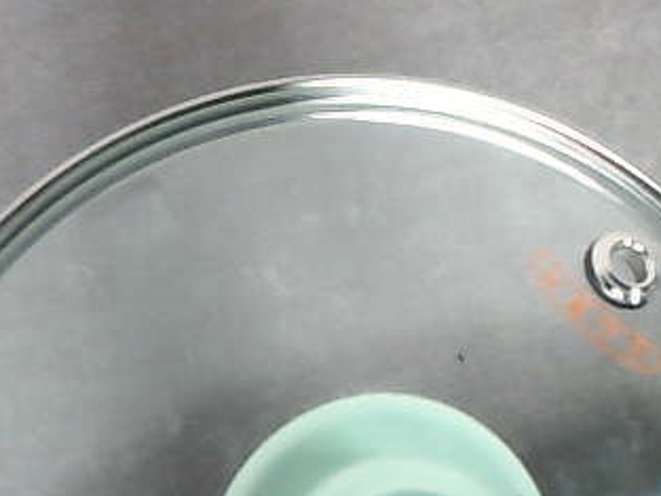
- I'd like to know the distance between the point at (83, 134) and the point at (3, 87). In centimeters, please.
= 4.1
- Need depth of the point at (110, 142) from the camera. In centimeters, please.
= 16.9
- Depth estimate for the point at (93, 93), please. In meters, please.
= 0.438
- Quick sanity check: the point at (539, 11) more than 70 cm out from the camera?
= no
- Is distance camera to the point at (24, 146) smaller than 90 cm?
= yes
